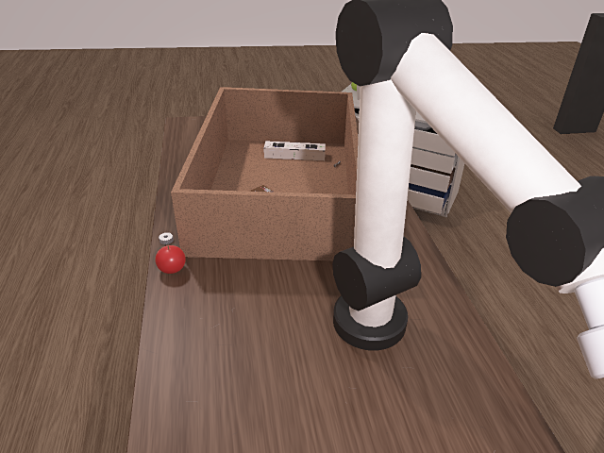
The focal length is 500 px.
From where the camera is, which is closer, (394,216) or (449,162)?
(394,216)

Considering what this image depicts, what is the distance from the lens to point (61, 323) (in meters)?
2.183

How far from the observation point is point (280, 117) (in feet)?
5.092

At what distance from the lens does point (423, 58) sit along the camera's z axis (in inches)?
24.51

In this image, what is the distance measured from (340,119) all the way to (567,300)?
154.5 centimetres

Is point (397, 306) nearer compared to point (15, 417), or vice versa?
point (397, 306)

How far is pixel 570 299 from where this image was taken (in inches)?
91.07

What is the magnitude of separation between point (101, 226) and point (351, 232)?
205.7 cm

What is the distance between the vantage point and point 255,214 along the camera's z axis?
3.469 ft

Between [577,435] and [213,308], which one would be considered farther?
[577,435]

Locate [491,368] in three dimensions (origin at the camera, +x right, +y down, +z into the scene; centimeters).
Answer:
(34.4, 25.8, 88.2)

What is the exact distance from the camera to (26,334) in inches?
83.92

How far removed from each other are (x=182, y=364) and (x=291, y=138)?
895 millimetres

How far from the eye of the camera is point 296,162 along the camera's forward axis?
4.884 feet

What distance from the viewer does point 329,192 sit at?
1358 millimetres

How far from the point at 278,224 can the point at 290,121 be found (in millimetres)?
587

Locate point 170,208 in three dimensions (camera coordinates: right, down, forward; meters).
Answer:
(-0.334, -0.047, 1.289)
